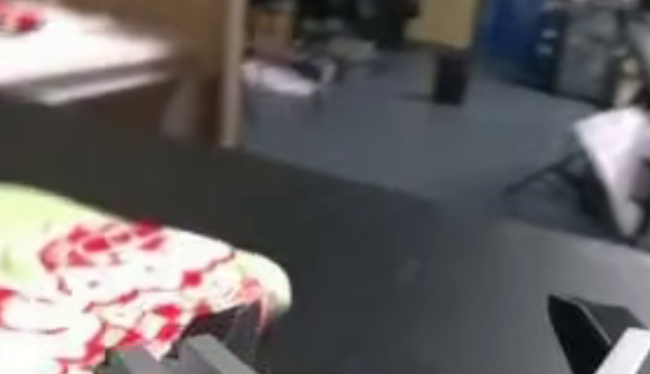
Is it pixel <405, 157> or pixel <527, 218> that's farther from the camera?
pixel <405, 157>
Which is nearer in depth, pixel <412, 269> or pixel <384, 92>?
pixel <412, 269>
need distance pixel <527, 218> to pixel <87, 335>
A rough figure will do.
10 ft
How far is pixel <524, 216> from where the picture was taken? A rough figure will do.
10 ft
